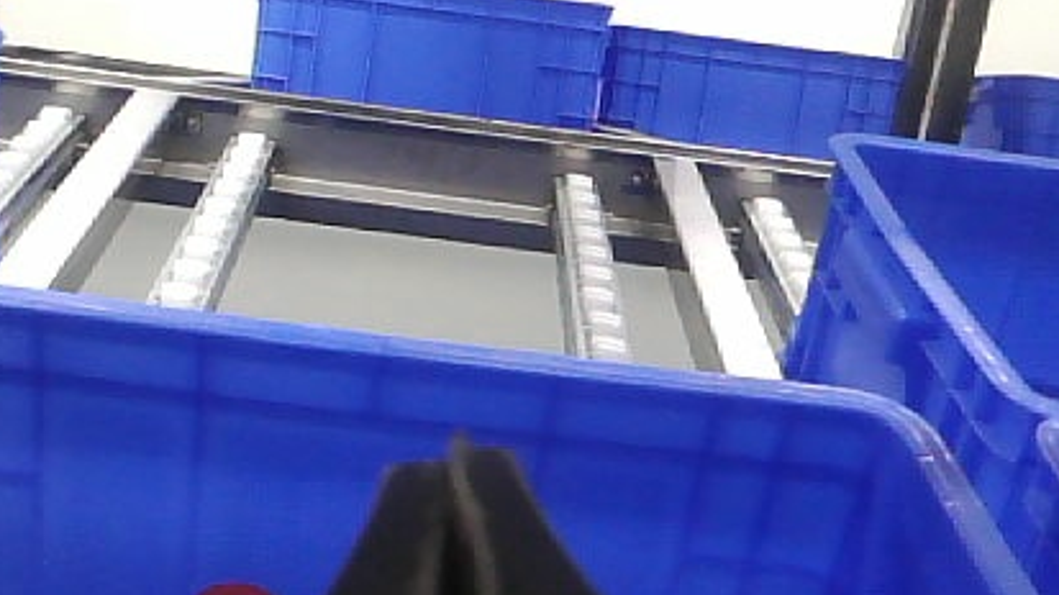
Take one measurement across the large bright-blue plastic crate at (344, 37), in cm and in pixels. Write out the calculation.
True size ≈ 41.7 cm
Edge pixels: (260, 25), (601, 69)
Apparent size = √((601 − 260)² + (69 − 25)²) = 344 px
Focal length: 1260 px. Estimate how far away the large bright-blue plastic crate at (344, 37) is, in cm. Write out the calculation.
Distance from the camera = focal length × true size / apparent size = 1260 × 41.7 / 344 = 152.7 cm
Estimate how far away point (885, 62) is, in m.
1.881
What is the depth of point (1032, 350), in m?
0.855
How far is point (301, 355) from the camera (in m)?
0.492
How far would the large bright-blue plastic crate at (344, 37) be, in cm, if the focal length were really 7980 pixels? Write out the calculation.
Distance from the camera = focal length × true size / apparent size = 7980 × 41.7 / 344 = 967.3 cm
